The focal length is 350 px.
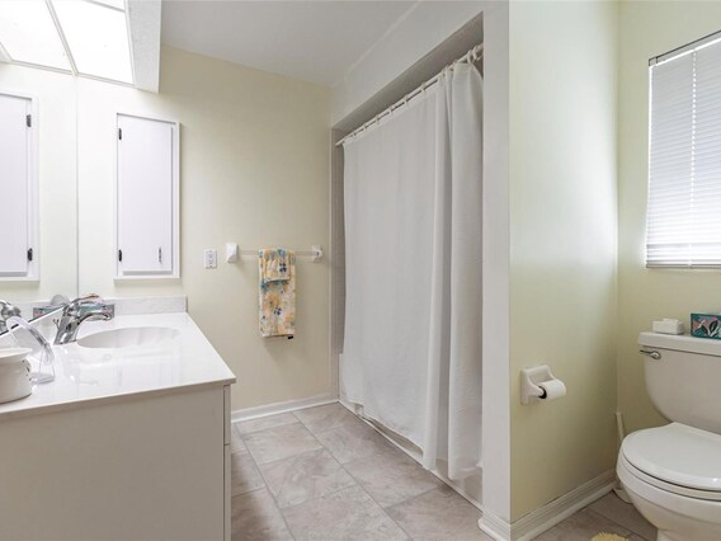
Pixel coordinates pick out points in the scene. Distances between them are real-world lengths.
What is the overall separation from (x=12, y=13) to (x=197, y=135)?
1.07 meters

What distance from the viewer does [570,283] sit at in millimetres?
1598

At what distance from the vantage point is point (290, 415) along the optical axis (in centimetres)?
251

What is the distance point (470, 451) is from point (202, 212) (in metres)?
2.06

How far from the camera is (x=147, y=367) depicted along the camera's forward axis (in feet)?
3.32

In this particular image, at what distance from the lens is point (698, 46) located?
1.55 m

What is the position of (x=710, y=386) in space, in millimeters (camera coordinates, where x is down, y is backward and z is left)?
(454, -1397, -1364)

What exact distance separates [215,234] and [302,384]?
127 centimetres

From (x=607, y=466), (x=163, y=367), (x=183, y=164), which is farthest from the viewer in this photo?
(x=183, y=164)

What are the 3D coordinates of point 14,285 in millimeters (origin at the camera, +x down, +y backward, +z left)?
(48, -1128, 1136)

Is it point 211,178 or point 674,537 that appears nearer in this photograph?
point 674,537

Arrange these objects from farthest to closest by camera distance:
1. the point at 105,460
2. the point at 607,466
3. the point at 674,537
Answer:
the point at 607,466, the point at 674,537, the point at 105,460

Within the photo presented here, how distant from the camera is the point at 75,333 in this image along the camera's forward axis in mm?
1331

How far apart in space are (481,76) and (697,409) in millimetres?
1657

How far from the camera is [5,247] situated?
3.51ft

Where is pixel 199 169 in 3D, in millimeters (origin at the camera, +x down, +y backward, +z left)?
(-659, -2269, 1051)

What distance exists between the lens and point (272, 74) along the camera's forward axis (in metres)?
2.51

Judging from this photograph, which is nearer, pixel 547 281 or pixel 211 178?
pixel 547 281

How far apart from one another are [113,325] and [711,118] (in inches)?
112

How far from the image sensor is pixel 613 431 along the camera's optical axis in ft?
5.91

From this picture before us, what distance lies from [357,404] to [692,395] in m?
1.79

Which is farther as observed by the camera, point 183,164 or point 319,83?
point 319,83

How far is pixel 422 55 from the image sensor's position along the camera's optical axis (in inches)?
70.1
